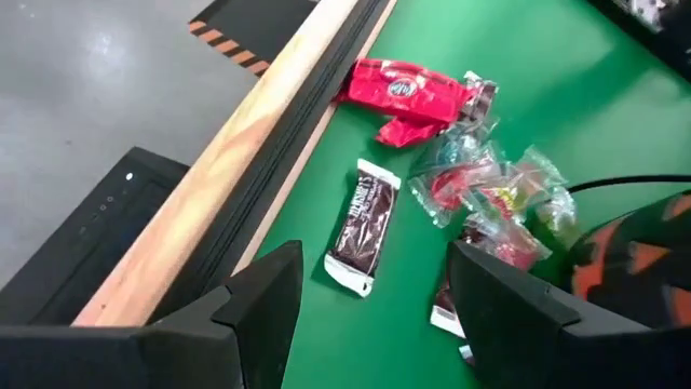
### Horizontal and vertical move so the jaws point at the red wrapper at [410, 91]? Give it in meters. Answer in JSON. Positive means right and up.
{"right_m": 0.030, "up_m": 0.043}

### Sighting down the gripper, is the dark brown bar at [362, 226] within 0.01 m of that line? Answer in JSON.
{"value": false}

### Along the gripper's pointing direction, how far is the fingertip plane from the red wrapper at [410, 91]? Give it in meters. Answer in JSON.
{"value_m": 0.140}

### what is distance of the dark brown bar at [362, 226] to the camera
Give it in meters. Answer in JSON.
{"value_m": 0.199}

